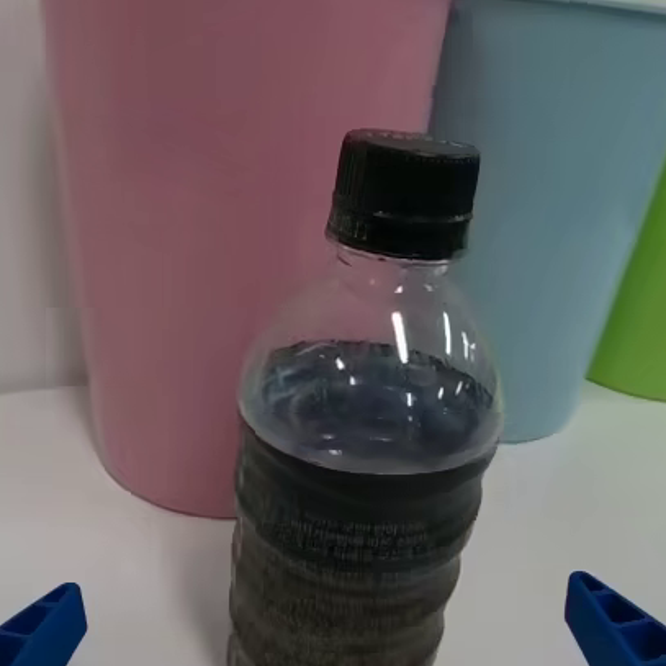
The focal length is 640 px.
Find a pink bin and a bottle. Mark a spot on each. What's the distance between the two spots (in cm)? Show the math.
Pink bin: at (202, 126), depth ≈ 20.9 cm
Bottle: at (367, 432), depth ≈ 14.0 cm
Difference across the image ≈ 11.0 cm
Depth difference = 20.9 - 14.0 = 6.9 cm
Distance = √(difference across the image² + depth difference²) = √(11.0² + 6.9²) = 13.0 cm
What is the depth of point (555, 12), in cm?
26.0
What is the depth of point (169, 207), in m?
0.226
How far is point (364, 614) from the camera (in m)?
0.163
